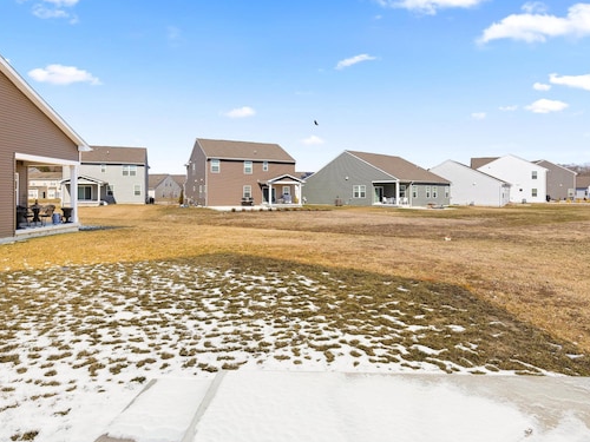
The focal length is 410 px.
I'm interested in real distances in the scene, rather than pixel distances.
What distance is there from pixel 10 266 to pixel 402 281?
1018cm

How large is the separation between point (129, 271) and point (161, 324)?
456 cm

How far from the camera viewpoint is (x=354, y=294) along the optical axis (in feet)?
27.7

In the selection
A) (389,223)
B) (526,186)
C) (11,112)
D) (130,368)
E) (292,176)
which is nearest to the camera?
(130,368)

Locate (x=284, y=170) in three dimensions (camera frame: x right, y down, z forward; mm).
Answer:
(-1272, -6529, 53262)

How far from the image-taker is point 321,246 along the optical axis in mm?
15529

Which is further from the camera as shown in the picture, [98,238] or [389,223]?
[389,223]

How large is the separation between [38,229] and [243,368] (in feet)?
55.2

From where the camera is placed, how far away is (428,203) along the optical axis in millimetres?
54633

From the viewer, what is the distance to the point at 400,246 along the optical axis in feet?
52.1

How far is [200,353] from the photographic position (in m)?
5.39

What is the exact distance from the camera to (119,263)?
38.2 ft

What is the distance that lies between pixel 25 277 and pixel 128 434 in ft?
25.7

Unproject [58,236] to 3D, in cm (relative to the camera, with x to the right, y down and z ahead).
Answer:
(-1039, 68, 1818)

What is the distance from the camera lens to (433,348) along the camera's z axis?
18.3ft

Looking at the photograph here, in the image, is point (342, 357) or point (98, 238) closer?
point (342, 357)

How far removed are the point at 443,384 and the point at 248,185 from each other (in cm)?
4740

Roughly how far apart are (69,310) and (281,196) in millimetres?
45320

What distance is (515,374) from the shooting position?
4801 mm

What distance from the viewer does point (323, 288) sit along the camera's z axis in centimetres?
892

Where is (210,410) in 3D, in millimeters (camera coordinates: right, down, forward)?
(-805, 1816, 3885)

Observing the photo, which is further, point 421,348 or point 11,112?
point 11,112

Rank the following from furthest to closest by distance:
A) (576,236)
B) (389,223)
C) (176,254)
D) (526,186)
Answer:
(526,186) > (389,223) > (576,236) > (176,254)
